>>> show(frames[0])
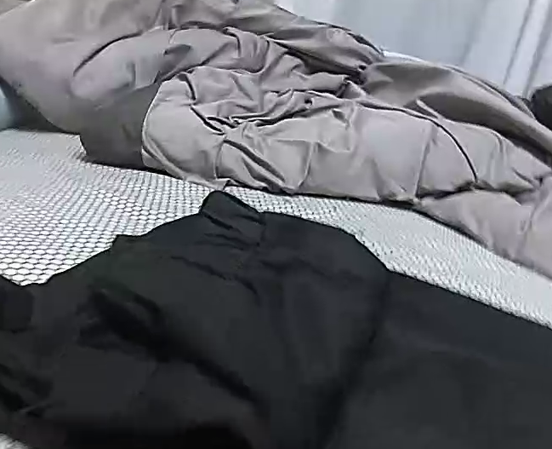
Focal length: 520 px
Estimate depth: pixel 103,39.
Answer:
831 mm.
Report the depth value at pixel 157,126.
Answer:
655 mm.
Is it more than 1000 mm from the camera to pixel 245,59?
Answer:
Nope.
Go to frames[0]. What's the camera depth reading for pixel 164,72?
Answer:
804 mm.
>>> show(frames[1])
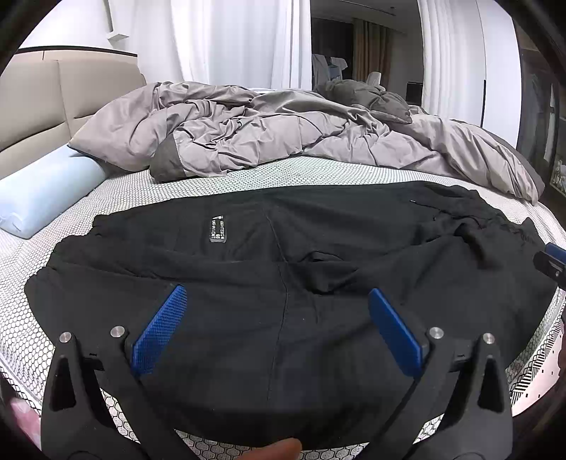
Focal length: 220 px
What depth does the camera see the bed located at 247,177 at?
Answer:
612 mm.
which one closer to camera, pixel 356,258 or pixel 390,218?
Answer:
Pixel 356,258.
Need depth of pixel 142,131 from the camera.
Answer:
645 mm.
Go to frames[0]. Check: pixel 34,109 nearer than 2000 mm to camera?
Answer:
Yep.
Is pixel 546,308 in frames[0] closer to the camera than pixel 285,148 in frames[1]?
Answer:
Yep.
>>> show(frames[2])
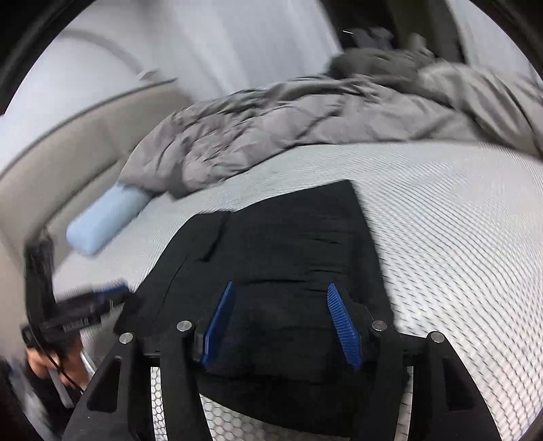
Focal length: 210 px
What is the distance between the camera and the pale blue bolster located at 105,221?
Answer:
627 mm.
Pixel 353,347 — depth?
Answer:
66 mm.
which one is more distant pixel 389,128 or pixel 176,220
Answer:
Pixel 176,220.
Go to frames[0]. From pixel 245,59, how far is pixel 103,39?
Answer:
242 mm.
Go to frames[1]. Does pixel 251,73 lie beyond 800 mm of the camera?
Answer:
Yep.
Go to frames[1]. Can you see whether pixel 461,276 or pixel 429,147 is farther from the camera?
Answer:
Pixel 429,147.
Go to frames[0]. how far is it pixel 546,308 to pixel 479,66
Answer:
1592 mm.
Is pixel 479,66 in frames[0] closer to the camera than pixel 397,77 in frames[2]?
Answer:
Nope.
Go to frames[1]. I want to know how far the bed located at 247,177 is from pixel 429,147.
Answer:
678 mm.
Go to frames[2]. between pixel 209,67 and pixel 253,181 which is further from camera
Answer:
Pixel 209,67.
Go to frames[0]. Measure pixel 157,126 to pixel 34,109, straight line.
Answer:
327 mm.
